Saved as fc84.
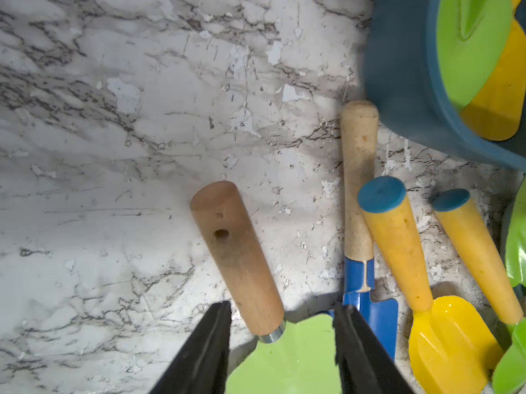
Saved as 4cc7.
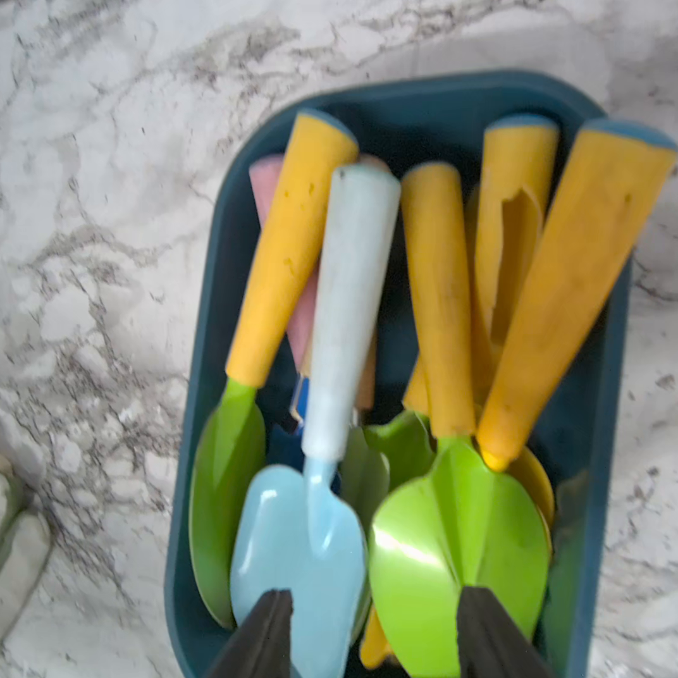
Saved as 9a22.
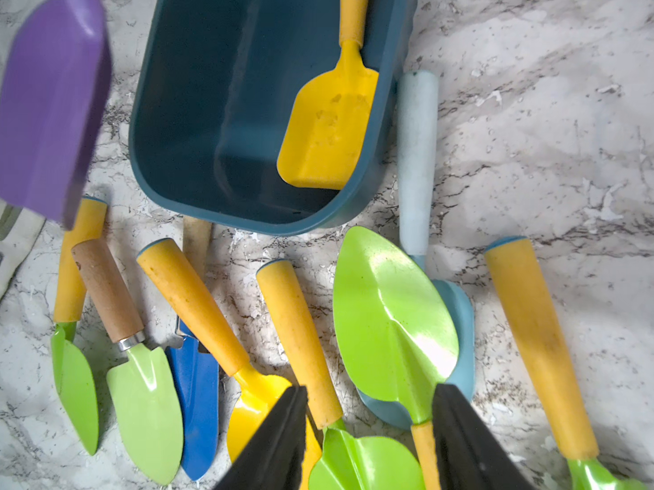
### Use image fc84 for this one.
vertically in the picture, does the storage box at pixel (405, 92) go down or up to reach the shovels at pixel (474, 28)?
Up.

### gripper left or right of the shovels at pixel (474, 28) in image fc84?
Left.

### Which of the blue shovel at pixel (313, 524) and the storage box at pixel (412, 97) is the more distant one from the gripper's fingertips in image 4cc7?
The storage box.

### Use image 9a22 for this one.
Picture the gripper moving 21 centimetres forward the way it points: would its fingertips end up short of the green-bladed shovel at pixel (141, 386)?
No.

